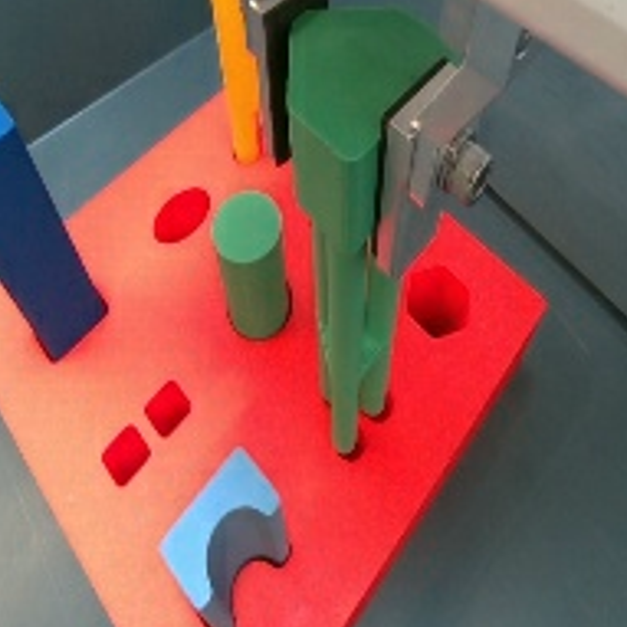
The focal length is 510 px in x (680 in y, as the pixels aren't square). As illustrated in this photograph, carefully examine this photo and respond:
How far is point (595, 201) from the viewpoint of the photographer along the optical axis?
0.321 m

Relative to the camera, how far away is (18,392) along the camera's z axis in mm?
259

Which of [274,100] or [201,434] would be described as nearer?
[274,100]

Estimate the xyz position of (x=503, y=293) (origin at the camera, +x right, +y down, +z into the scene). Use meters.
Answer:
(0.103, -0.008, 0.275)

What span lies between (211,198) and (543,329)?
0.217 m

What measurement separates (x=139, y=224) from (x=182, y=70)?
0.179 meters

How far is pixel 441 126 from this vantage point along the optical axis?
10.9 cm

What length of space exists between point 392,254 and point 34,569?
243mm

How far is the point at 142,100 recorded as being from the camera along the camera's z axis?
0.422 metres

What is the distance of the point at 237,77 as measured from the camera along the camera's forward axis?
282 millimetres

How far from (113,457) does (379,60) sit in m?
0.196

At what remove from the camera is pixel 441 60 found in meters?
0.126

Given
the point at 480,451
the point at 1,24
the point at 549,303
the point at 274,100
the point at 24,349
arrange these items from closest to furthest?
the point at 274,100 → the point at 24,349 → the point at 480,451 → the point at 549,303 → the point at 1,24

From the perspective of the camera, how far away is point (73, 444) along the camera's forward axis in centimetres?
24.7

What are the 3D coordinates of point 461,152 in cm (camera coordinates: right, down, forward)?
(3.2, -2.7, 11.1)

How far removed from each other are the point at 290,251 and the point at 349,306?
132mm

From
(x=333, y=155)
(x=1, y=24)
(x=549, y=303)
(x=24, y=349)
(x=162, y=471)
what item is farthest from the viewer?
(x=1, y=24)

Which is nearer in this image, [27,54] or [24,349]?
[24,349]

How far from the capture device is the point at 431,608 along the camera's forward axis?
26.0 centimetres

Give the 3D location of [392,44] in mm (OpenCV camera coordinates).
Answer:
(20, -52, 130)

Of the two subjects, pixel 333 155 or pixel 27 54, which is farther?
pixel 27 54

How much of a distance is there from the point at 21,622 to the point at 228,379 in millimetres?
139

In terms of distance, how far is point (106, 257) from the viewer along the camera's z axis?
0.293 m
